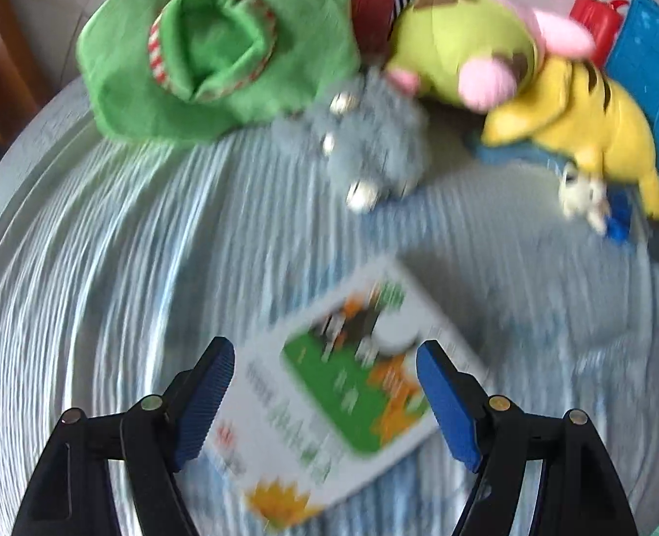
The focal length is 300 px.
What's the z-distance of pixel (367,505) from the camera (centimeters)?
13.8 centimeters
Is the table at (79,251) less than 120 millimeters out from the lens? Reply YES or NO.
NO
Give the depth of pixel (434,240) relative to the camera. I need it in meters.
0.213 meters
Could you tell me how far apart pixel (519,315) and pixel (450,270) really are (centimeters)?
6.6 centimeters
